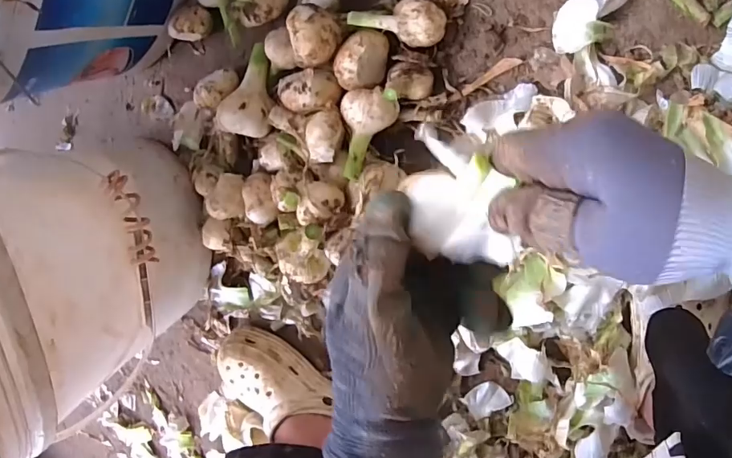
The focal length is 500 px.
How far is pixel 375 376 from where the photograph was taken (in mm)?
224

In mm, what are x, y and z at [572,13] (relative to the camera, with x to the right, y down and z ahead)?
(178, -208, 403)

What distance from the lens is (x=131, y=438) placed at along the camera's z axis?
0.786m

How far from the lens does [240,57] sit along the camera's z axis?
54.3 cm

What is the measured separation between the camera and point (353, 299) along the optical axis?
0.747 feet

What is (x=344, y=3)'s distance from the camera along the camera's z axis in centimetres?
47.8

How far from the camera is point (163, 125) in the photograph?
1.974 ft

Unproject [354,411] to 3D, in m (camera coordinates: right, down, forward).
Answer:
(-0.008, 0.089, 0.236)

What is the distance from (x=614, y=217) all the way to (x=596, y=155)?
0.026 m

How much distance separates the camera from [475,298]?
25.0 cm

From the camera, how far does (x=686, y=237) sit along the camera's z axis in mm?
163

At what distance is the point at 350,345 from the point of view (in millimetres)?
228

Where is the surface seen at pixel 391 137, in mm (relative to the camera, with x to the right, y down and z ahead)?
(24, -92, 492)
